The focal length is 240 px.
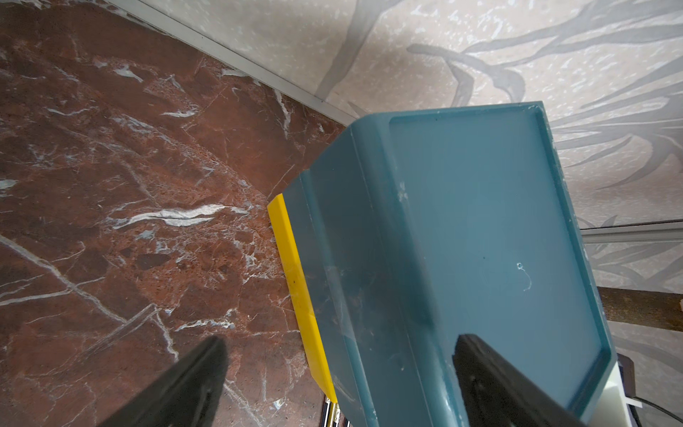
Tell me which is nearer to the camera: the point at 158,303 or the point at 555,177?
the point at 555,177

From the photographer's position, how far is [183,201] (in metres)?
0.26

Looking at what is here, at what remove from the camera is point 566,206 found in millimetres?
189

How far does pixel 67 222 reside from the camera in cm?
22.0

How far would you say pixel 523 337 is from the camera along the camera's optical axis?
14.0cm

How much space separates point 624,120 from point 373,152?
448mm

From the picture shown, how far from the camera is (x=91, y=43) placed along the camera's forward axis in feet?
0.81

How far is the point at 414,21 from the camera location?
0.854ft

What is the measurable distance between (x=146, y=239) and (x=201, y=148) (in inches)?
4.28

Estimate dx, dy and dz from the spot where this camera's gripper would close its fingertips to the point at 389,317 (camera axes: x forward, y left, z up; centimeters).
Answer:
(2.7, -2.5, 0.0)

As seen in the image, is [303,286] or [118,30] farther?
[118,30]

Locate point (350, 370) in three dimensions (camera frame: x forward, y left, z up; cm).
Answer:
(17.9, -0.8, -11.1)

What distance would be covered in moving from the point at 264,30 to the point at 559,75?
1.193 feet

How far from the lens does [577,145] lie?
391mm

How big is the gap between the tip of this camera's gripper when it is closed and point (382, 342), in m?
0.05

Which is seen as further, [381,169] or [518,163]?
[518,163]

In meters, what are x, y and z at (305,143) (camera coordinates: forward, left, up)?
(0.342, 0.050, 0.092)

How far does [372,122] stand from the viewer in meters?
0.11

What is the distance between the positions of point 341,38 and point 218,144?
192mm

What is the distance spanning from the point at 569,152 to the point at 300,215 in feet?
1.59

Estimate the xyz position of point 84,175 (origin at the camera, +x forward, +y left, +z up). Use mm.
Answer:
(230, 246, 34)

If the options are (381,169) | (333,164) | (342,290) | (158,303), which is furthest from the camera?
(158,303)

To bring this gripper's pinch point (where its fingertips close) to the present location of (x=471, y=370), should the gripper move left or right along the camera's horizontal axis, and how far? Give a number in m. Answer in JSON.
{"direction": "right", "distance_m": 0.046}

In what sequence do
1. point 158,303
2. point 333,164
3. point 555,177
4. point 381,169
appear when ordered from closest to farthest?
point 381,169, point 333,164, point 555,177, point 158,303

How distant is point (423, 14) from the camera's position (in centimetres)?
25.3

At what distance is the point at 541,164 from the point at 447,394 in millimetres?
174

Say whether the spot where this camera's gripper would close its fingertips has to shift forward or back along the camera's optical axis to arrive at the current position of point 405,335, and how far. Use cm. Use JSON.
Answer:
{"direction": "forward", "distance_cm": 1.9}
